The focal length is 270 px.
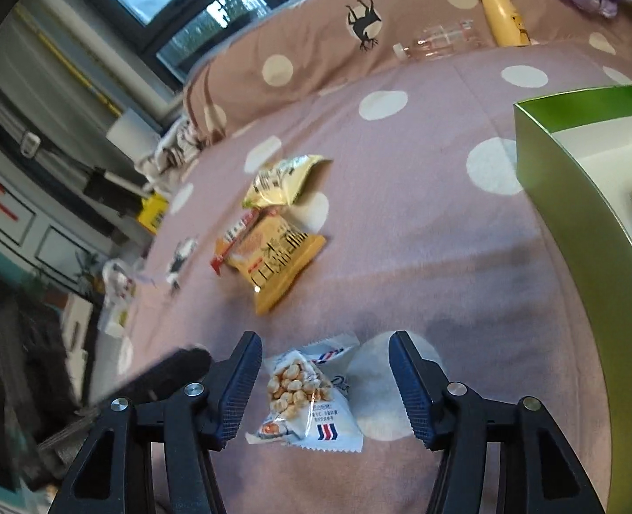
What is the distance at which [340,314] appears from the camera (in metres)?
0.192

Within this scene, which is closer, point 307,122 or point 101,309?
point 307,122

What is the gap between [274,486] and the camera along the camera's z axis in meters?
0.139

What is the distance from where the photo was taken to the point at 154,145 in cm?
90.2

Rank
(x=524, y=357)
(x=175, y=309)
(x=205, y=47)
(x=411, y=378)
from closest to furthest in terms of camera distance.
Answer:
(x=411, y=378) < (x=524, y=357) < (x=175, y=309) < (x=205, y=47)

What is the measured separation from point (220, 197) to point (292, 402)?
32.9 cm

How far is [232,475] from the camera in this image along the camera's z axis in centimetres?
15.7

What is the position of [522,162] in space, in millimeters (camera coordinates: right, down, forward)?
(146, -70, 143)

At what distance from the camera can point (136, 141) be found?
2.779ft

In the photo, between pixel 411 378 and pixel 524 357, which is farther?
pixel 524 357

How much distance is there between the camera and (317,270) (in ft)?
0.737

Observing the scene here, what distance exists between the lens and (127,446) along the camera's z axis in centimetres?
4.6

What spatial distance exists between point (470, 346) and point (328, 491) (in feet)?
0.417

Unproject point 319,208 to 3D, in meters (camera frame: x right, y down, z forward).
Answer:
(0.003, -0.047, 0.262)

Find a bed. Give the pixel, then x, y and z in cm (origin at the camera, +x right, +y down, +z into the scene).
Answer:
[416, 238], at (7.4, -1.4, 19.0)

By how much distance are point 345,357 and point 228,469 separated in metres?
0.139

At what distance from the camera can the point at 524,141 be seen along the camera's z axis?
0.420 ft

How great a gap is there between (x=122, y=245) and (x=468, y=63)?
8.338 ft

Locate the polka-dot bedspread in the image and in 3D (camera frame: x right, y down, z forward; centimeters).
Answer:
(416,211), at (7.9, -3.6, 20.2)
